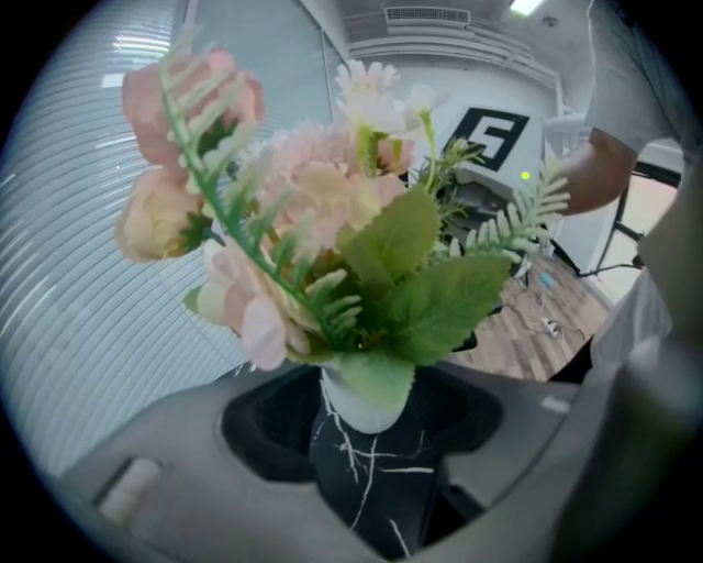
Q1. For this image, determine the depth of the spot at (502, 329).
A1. 113.0 cm

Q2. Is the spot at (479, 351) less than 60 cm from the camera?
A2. no

